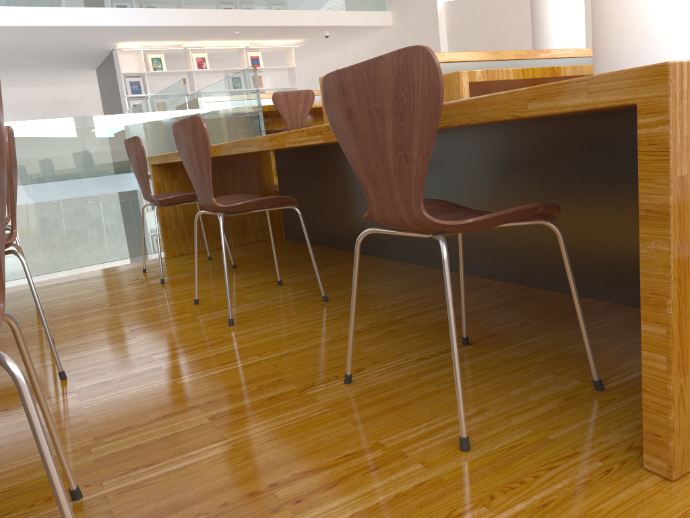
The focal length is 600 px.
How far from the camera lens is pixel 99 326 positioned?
2.18 meters

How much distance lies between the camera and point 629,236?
1.69 metres

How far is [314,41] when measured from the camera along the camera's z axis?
10208mm

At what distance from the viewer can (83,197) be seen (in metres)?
3.35

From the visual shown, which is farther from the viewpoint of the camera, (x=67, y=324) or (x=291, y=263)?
(x=291, y=263)

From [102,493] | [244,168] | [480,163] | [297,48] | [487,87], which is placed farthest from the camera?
[297,48]

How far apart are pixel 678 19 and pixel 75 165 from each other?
2.93 meters

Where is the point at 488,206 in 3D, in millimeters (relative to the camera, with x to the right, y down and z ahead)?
(518, -191, 2163)

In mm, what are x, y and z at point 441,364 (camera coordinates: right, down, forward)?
(235, 256, 1452)

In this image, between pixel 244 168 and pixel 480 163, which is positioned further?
pixel 244 168

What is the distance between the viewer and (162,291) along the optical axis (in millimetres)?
2651

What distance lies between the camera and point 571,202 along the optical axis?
1.84m

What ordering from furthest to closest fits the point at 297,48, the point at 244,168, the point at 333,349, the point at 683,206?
1. the point at 297,48
2. the point at 244,168
3. the point at 333,349
4. the point at 683,206

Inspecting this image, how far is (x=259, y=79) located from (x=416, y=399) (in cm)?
935

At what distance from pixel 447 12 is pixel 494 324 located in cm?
791

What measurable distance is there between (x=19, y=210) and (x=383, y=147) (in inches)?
108

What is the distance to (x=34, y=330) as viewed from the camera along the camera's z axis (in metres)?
2.22

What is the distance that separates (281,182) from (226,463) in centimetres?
275

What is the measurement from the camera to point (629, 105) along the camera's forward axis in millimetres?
898

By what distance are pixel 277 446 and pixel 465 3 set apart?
27.3 feet

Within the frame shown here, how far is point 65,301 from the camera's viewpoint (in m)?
2.67

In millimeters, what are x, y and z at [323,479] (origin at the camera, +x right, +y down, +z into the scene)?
(-36, 371, 1005)
